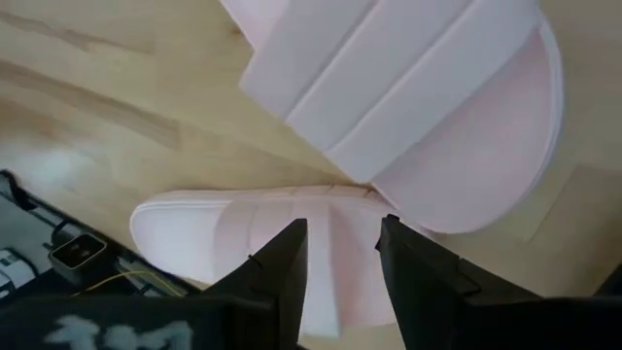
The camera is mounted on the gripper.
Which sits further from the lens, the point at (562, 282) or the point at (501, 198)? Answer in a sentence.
Of the point at (501, 198) and the point at (562, 282), the more distant from the viewpoint is the point at (562, 282).
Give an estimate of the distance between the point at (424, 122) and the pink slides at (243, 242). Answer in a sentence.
Taking depth into account, the point at (424, 122) and the pink slides at (243, 242) are 4.7 inches apart.
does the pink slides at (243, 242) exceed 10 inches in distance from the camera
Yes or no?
No
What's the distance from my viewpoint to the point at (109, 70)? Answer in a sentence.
Relative to the camera, the point at (109, 70) sits at a depth of 10.0 inches.
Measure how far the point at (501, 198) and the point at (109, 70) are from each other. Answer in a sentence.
Taking depth into account, the point at (501, 198) and the point at (109, 70) are 11.4 inches apart.
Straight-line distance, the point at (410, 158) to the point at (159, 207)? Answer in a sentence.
The real-world distance between the point at (410, 158) and the point at (159, 207) is approximately 8.1 inches.
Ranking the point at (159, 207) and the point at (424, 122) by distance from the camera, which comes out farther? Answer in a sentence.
Between the point at (159, 207) and the point at (424, 122), the object deeper in the scene is the point at (159, 207).
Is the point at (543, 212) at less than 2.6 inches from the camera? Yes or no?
No
